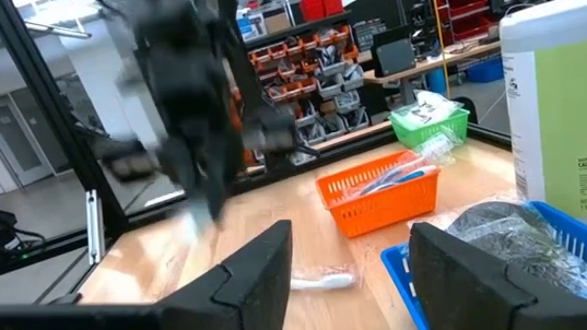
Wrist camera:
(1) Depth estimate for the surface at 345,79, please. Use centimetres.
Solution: Estimated at 235.6 cm.
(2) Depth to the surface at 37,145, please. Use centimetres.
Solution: Around 451.3 cm.
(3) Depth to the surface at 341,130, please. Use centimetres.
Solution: The depth is 243.6 cm.
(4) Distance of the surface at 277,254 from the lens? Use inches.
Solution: The camera is 3.2 in from the surface at 277,254.
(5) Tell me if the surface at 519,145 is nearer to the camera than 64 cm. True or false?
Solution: true
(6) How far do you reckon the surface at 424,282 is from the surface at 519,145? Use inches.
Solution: roughly 13.0 in
